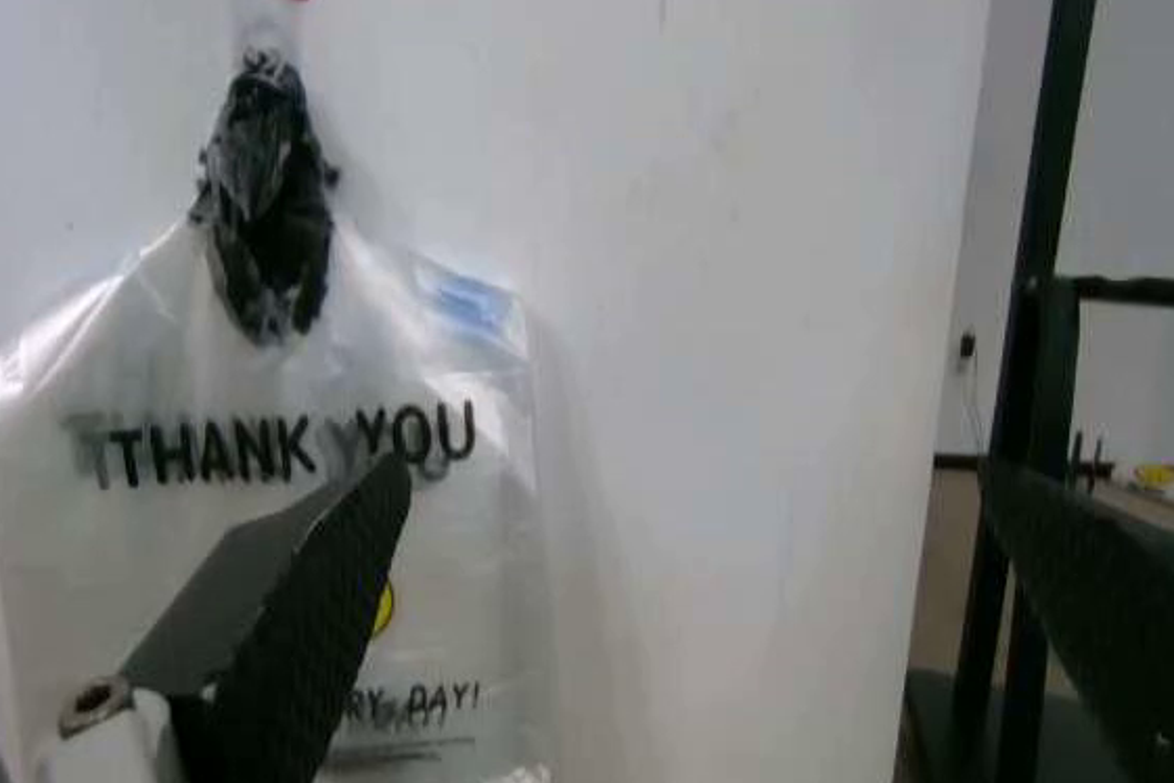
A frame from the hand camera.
Would a 1 inch slot accommodate the small black scrap widthwise? nope
